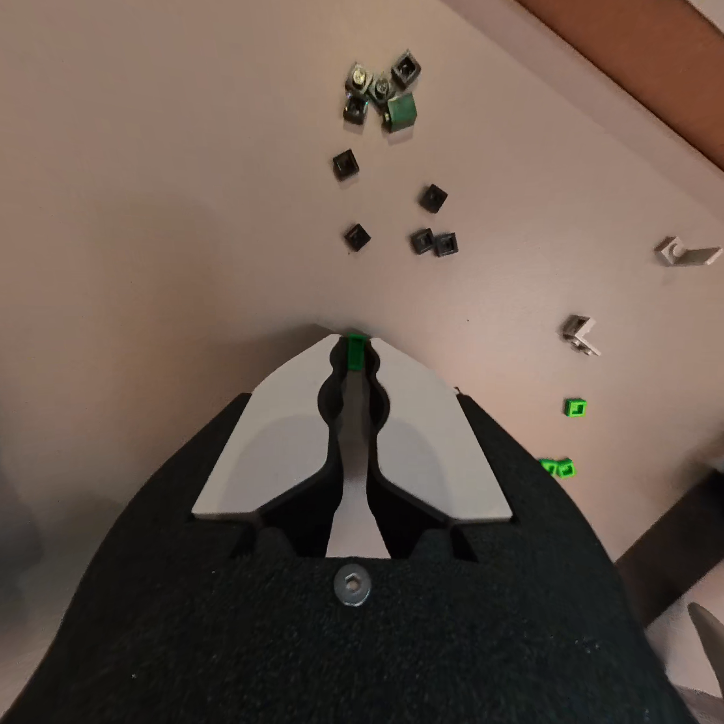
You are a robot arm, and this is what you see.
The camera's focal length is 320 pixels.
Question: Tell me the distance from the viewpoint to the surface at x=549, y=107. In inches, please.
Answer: About 4.9 inches.

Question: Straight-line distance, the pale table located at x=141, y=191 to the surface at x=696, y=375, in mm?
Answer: About 260 millimetres.

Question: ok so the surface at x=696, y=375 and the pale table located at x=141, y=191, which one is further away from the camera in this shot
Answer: The surface at x=696, y=375.

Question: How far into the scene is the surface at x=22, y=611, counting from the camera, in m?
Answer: About 0.179 metres.

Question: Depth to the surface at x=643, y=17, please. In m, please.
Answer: About 0.102 metres.

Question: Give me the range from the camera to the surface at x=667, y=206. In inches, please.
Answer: About 5.3 inches.

